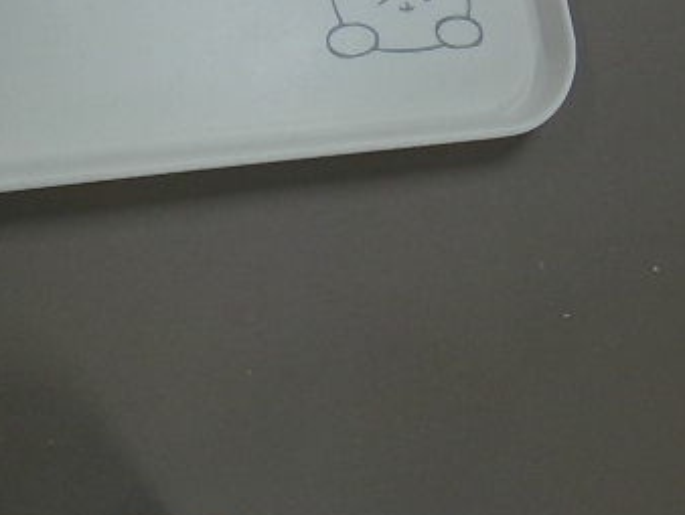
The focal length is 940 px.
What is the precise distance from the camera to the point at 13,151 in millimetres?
279

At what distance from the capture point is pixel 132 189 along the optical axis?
0.29 m

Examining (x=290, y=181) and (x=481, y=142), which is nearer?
(x=290, y=181)

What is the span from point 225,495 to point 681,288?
18.6 centimetres

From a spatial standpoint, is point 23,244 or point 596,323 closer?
point 23,244

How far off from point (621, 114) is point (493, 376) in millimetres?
113

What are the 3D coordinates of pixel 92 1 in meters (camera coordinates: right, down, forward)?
(-0.080, -0.082, 0.296)

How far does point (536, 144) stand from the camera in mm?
347

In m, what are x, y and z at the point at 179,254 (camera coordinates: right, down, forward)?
(-0.051, -0.001, 0.294)

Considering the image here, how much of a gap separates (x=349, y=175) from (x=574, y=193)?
3.41 inches

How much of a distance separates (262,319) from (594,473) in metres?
0.13

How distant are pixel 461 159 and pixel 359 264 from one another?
0.06 meters

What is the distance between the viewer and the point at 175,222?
295mm

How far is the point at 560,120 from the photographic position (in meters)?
0.35

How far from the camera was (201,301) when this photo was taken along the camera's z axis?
0.965 ft

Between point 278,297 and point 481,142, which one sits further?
point 481,142

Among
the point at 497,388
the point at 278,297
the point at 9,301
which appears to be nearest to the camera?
the point at 9,301

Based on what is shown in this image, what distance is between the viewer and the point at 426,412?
0.32m

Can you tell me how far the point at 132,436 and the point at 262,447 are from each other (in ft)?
0.13

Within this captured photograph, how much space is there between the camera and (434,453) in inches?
12.37

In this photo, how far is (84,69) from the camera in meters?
0.29

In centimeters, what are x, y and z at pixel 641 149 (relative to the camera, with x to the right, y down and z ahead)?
(11.0, -4.0, 36.4)

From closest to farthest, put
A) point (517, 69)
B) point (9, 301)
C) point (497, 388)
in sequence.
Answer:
point (9, 301), point (497, 388), point (517, 69)
